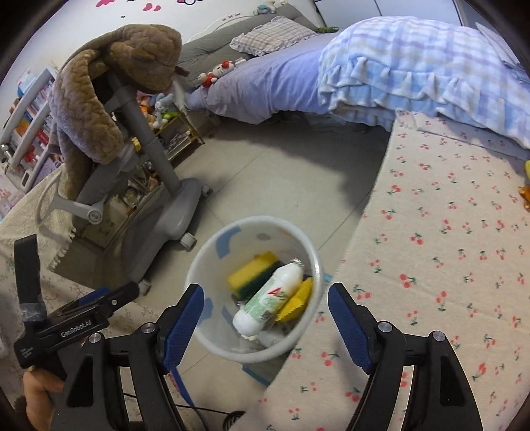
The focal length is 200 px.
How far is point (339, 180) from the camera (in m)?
0.654
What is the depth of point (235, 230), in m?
0.289
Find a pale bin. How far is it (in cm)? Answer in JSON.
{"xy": [212, 335], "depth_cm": 23.7}
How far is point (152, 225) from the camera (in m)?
0.861
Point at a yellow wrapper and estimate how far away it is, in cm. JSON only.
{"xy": [296, 303], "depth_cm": 19.9}
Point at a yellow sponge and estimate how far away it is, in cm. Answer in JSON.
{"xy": [252, 270], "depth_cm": 32.1}
